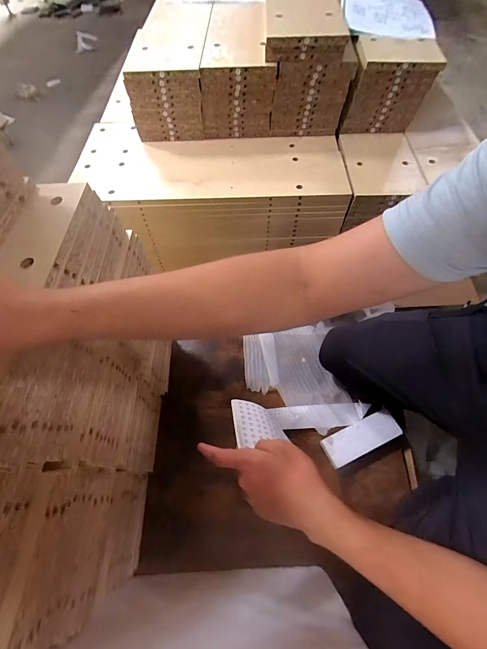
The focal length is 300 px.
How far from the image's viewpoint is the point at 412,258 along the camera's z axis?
231mm

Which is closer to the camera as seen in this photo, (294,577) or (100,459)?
(100,459)

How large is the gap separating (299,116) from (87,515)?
0.896 m

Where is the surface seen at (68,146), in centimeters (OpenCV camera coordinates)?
(-89.8, -91.4, 158.5)

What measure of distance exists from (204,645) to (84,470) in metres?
0.223

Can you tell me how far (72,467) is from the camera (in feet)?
1.133

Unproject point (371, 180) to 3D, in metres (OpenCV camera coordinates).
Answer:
(0.298, -0.335, 0.696)

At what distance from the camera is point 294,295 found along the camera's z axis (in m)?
0.286

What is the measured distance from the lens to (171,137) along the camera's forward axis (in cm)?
78.1

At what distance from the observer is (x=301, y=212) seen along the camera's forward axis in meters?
0.695

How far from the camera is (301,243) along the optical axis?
2.533ft

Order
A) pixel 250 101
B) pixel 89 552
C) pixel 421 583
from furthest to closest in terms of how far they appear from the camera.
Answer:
pixel 250 101 > pixel 89 552 > pixel 421 583

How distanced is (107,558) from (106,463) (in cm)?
17.9

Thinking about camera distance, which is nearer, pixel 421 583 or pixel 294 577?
pixel 421 583

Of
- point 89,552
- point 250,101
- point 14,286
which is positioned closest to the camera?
point 14,286

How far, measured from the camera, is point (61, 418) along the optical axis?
339 mm

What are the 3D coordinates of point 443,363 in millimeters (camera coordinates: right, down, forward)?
(383, 75, 574)

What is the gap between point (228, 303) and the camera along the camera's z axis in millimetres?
273

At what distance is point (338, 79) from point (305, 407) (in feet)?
2.447

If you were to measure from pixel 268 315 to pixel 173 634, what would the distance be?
36.5 cm

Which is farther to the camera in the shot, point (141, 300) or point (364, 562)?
point (364, 562)

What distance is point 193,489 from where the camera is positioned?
0.654 metres

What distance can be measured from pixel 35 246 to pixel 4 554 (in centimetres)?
28.9
